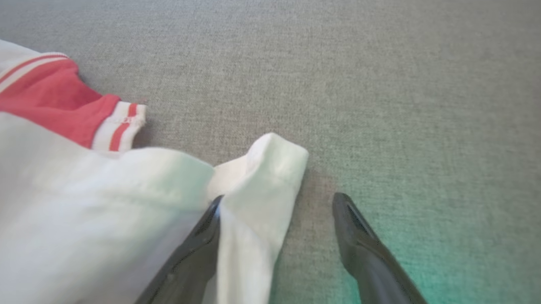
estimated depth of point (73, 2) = 22 cm
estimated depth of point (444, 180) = 10 cm
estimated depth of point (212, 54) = 15 cm
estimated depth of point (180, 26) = 18 cm
